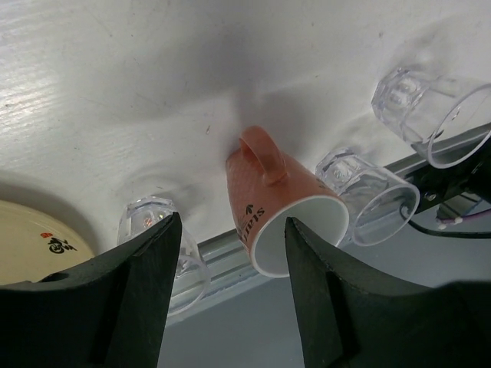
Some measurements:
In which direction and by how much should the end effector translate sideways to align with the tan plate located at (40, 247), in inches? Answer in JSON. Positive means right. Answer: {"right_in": -5.7}
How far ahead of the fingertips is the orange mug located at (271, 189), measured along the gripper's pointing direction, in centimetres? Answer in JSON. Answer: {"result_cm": 2.9}
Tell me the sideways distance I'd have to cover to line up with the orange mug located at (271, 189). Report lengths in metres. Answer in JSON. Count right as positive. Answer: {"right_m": 0.022}
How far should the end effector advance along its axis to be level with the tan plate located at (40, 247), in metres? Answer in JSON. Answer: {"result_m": 0.021}
